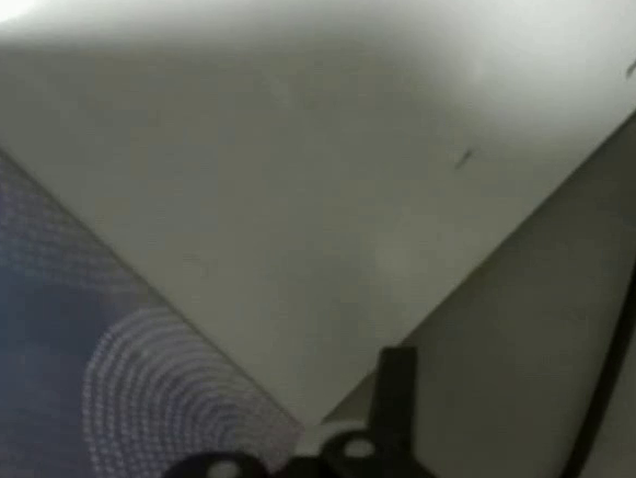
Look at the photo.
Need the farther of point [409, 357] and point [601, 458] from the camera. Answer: Looks like point [601, 458].
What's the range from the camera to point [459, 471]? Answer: About 7.4 inches.
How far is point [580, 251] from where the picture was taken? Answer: Its depth is about 6.3 inches.
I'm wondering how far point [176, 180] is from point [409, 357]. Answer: 2.5 inches
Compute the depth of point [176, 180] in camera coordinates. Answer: Around 6.9 inches.
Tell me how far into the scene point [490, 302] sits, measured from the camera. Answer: 6.7 inches, roughly.
